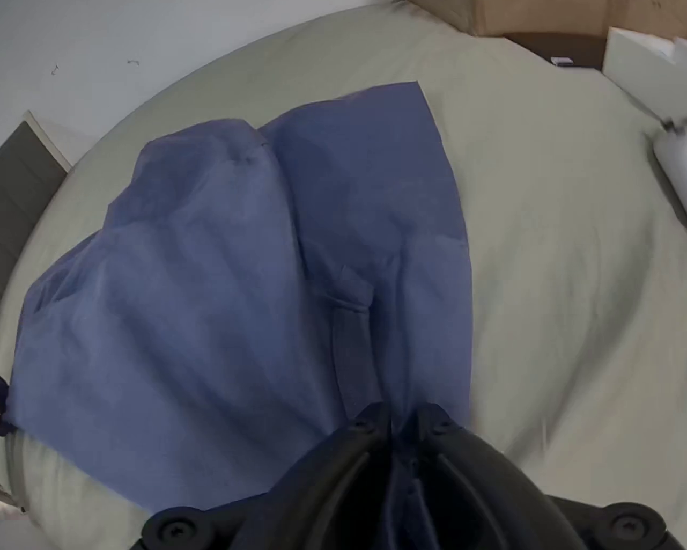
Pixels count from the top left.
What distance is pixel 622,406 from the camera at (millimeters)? Maybe 84 mm.
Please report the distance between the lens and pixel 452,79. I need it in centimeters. Its depth is about 26.4 cm.
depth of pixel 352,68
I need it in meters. 0.340 m.
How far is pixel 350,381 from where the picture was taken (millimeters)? That's 132 mm.
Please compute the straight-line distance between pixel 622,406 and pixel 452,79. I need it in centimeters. They're about 32.1 cm apart.
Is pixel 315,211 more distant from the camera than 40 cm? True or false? false
